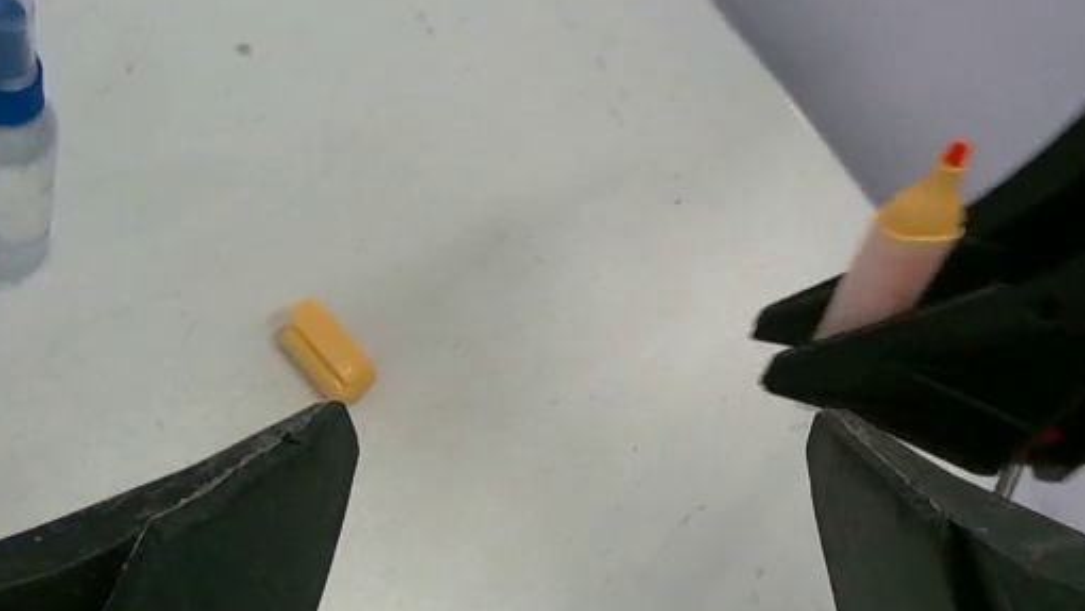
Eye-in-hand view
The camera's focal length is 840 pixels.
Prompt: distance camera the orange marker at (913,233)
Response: 8.2 inches

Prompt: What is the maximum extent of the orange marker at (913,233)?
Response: 2.3 inches

